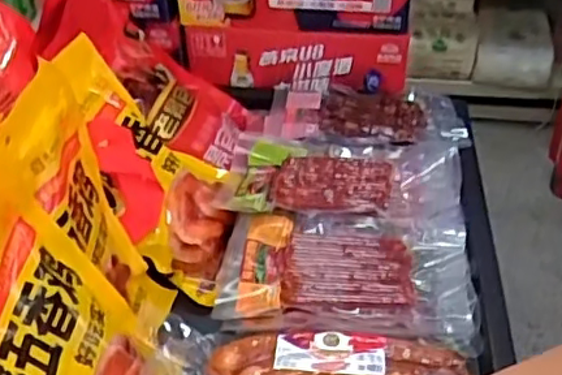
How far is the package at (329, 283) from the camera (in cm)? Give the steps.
Edges: (217, 275), (476, 303)
Real size ≈ 28.1 cm
Size in pixels = sqrt((476 - 217)^2 + (303 - 275)^2) = 261 px
Focal length ≈ 730 px
Depth = focal length * real size / size in pixels = 730 * 28.1 / 261 = 78.6 cm
